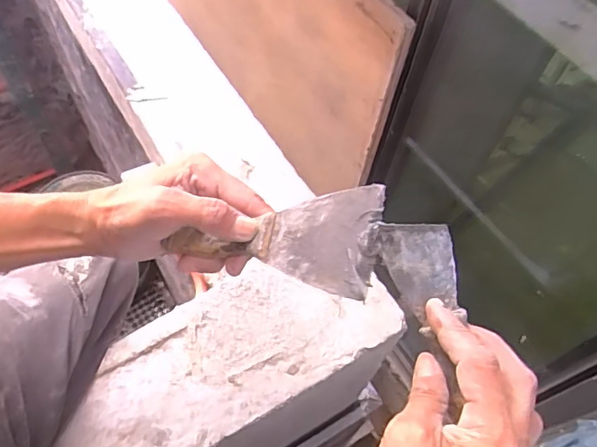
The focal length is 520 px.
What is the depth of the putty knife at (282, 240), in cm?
35.6
